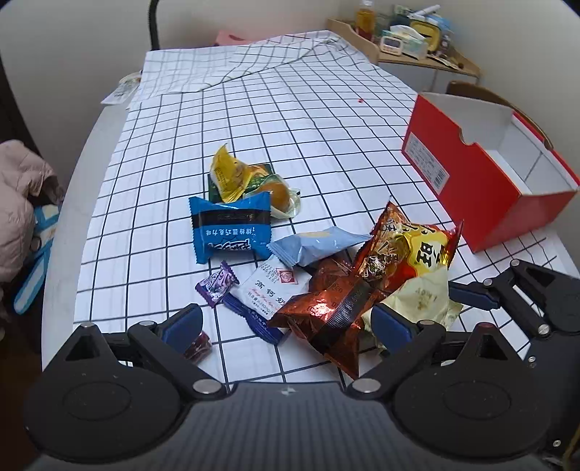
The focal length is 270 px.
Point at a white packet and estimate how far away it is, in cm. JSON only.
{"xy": [276, 290], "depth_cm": 23.5}
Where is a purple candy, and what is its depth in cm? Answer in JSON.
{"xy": [216, 283], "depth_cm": 24.4}
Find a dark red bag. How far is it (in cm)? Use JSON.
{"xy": [326, 312], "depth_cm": 18.1}
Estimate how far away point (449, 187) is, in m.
0.304
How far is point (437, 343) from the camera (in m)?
0.078
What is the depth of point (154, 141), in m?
0.400
